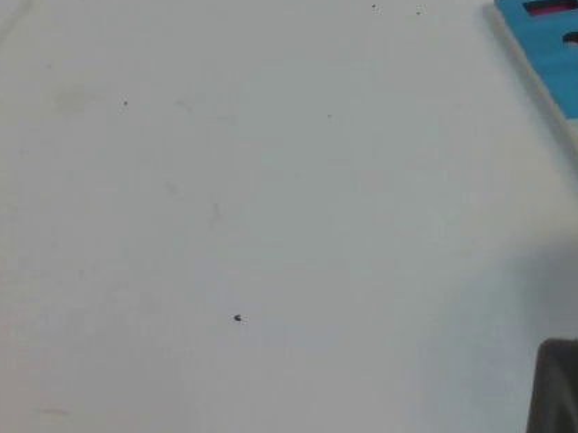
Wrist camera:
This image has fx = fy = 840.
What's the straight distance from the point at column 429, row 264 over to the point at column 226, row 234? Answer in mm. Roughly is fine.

~76 mm

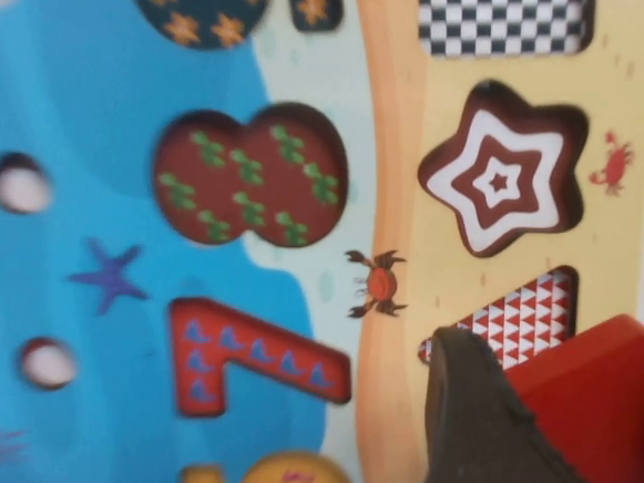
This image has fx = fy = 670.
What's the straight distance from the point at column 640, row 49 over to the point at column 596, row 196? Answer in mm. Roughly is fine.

~29 mm

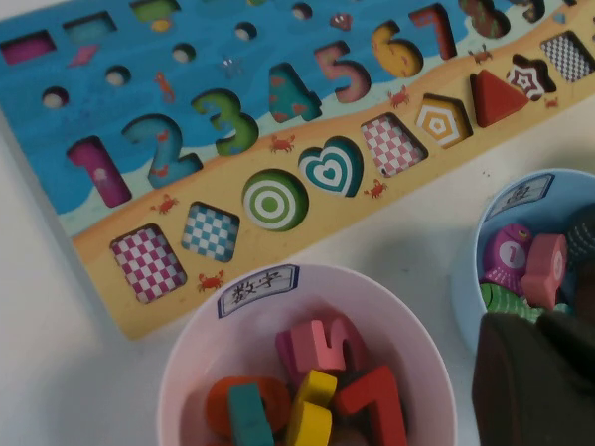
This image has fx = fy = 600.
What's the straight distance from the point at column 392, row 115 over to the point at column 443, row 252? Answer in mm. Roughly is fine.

~83 mm

